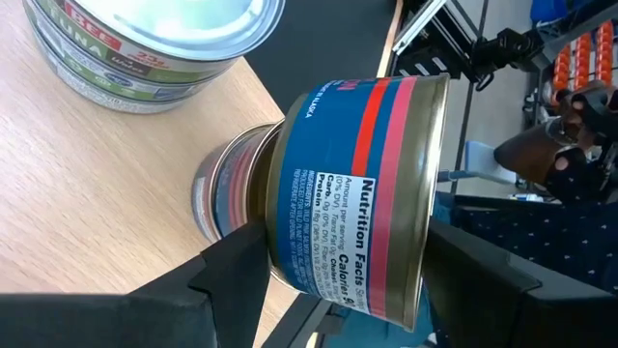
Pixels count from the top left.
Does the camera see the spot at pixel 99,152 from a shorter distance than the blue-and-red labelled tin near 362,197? No.
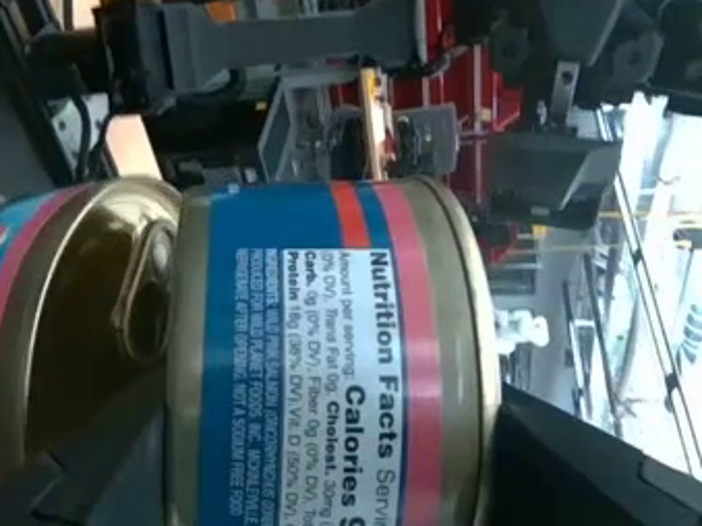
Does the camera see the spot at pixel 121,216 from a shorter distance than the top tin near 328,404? No.
